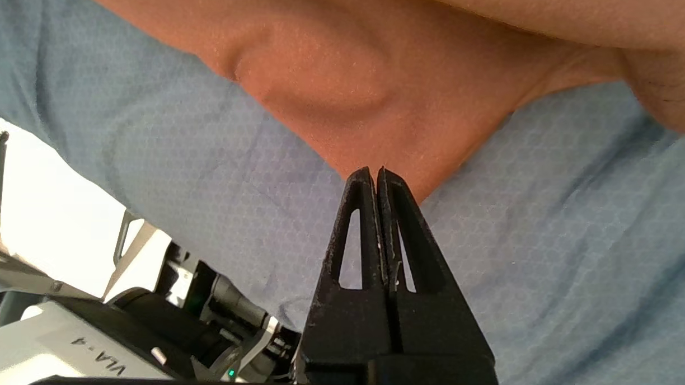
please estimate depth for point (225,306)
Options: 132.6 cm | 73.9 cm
73.9 cm
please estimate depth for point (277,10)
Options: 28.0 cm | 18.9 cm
18.9 cm
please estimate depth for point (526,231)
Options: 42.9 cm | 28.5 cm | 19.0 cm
19.0 cm
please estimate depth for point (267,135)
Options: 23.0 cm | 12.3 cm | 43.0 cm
23.0 cm
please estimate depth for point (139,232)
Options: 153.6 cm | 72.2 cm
72.2 cm
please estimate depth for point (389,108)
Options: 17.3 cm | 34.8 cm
17.3 cm
